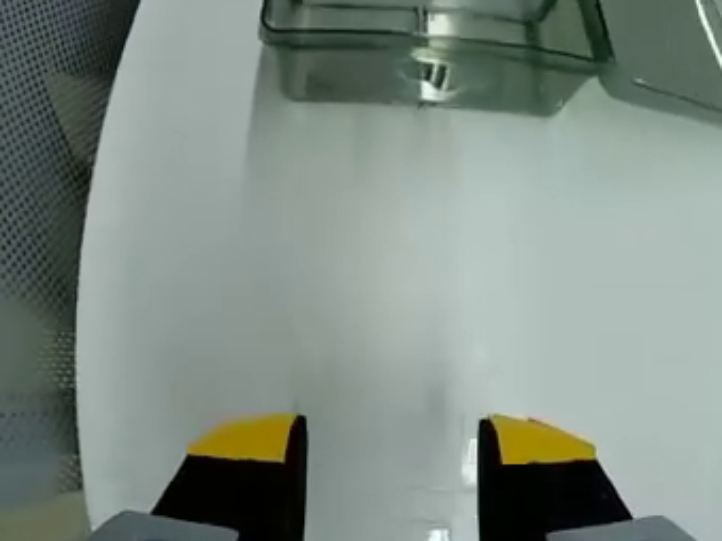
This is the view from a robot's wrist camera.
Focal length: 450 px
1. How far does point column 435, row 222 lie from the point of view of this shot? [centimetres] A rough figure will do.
About 16 cm.
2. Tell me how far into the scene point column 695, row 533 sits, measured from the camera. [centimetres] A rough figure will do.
About 14 cm.
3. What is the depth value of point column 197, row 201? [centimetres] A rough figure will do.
About 16 cm.
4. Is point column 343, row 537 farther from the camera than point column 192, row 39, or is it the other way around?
Point column 192, row 39.
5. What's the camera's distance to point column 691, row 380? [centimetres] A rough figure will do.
About 15 cm.
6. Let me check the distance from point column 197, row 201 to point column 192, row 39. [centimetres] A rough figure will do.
About 7 cm.
